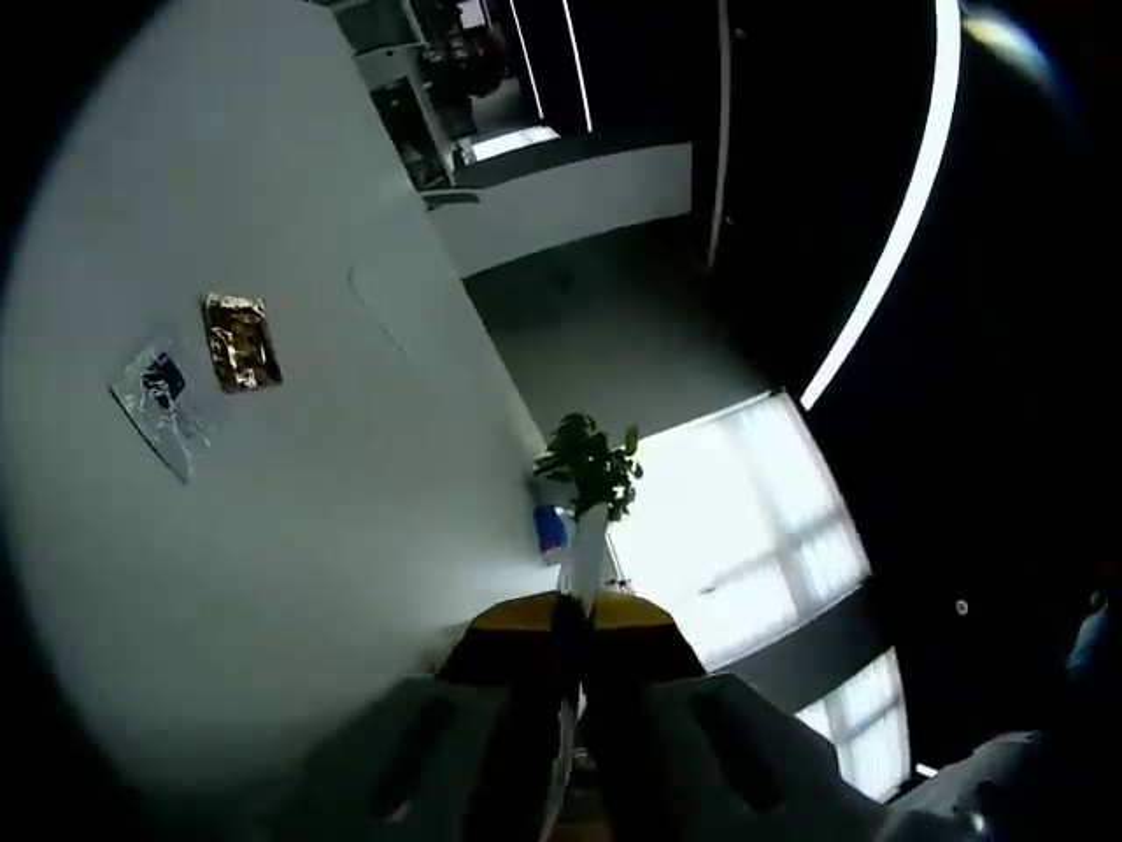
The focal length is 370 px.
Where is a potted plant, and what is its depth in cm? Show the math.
Location: (593, 472)
Opposite edges: (542, 456), (632, 480)
Apparent size = √((632 - 542)² + (480 - 456)²) = 93 px
True size ≈ 28.6 cm
Depth = focal length × true size / apparent size = 370 × 28.6 / 93 = 113.8 cm
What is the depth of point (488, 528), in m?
0.561
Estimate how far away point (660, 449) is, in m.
2.769
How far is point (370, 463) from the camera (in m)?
0.295
